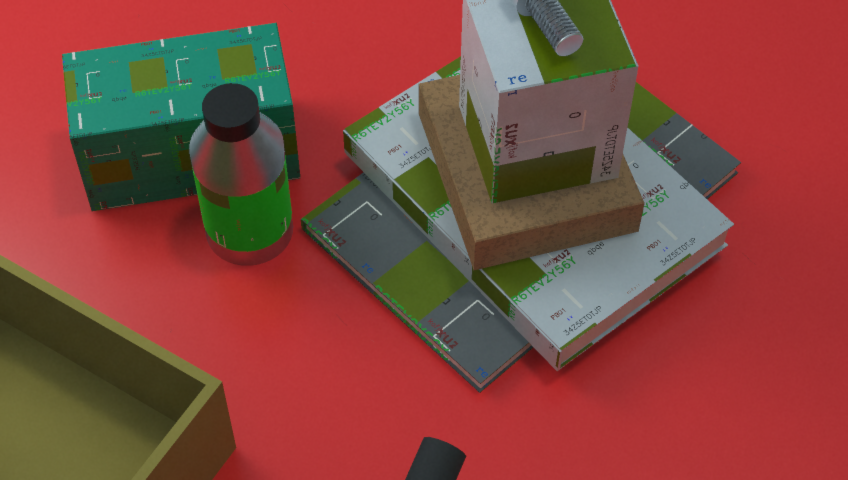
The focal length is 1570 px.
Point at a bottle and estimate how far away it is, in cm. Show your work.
Location: (241, 178)
Edges: (195, 181), (286, 166)
Size in pixels = sqrt((286 - 195)**2 + (181 - 166)**2) = 92 px
True size ~ 5.0 cm
Distance from the camera = focal length * true size / size in pixels = 1570 * 5.0 / 92 = 85.3 cm
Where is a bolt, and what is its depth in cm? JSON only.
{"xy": [552, 24], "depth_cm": 78.9}
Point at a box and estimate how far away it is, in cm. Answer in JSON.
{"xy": [544, 98], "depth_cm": 80.0}
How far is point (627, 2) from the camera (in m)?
1.036
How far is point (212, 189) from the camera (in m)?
0.863
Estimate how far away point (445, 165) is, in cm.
89.1
